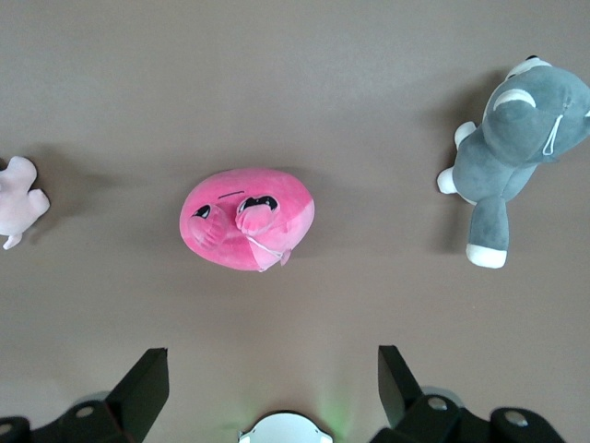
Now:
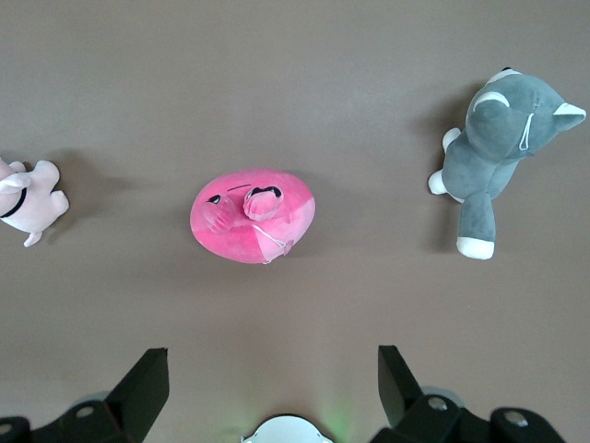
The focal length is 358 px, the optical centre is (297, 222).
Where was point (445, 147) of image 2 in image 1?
[458, 143]
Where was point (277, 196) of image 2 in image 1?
[273, 208]
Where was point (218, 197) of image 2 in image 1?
[208, 209]
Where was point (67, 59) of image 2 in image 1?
[35, 41]
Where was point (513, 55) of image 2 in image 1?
[539, 39]
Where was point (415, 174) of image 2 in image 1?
[423, 171]
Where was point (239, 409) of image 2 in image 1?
[236, 405]
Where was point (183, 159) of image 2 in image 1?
[171, 154]
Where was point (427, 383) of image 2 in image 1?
[427, 383]
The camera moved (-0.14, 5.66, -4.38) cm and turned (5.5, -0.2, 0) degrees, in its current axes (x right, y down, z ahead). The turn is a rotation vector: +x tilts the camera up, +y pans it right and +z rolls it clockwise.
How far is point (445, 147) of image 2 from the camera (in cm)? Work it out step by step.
Match in image 1: (458, 143)
Lens distortion: small
Corrected for the turn = (458, 143) rotated by (-5.5, 0.2, 0) degrees = (457, 178)
Parallax in y = 178 - 147 = 31 px
Pixels from centre = 178 - 222 = -44 px
Depth = (focal length × move down - pixels from centre × move ahead) / parallax = (358 × 5.66 - (-44) × (-4.38)) / 31 = (2026.28 - 192.72) / 31 = 1833.56 / 31 = 59.1 cm
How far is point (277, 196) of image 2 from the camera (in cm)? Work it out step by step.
Match in image 1: (273, 208)
Lens distortion: small
Corrected for the turn = (273, 208) rotated by (-5.5, 0.2, 0) degrees = (274, 242)
Parallax in y = 242 - 196 = 46 px
Pixels from centre = 242 - 222 = 20 px
Depth = (focal length × move down - pixels from centre × move ahead) / parallax = (358 × 5.66 - 20 × (-4.38)) / 46 = (2026.28 - (-87.6)) / 46 = 2113.88 / 46 = 46.0 cm
